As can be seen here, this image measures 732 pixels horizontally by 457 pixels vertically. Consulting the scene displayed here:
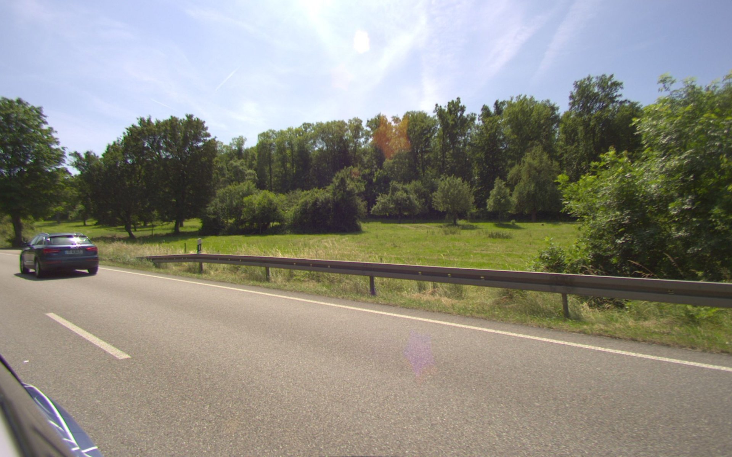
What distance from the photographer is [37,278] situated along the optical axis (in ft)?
44.2

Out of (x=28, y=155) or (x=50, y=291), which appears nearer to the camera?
(x=50, y=291)

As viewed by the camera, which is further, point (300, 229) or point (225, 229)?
point (225, 229)

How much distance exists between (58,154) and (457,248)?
53134mm

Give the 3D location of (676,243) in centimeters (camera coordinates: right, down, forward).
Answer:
(621, 31, 748)

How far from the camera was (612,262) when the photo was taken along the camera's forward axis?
346 inches

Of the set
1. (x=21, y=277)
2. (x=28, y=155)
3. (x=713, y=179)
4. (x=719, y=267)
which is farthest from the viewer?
(x=28, y=155)

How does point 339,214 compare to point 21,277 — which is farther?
point 339,214

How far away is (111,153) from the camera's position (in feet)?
194

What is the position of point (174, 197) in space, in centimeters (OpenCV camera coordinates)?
(-2709, -415, 5559)

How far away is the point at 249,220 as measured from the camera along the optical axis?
55.2 meters

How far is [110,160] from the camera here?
54.7 meters

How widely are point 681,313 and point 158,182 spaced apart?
5941 centimetres

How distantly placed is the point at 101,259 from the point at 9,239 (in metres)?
63.7

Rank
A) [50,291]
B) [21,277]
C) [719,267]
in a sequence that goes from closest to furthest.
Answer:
1. [719,267]
2. [50,291]
3. [21,277]

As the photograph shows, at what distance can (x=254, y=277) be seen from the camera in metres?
13.3

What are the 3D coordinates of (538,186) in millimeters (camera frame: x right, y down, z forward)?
(31440, -6927, 67110)

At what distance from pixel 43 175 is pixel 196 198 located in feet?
62.1

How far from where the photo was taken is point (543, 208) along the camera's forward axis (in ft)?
210

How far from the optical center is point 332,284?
11.1 m

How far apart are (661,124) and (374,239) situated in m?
33.0

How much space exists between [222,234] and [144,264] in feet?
127

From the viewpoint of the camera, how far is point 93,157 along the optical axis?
56108mm
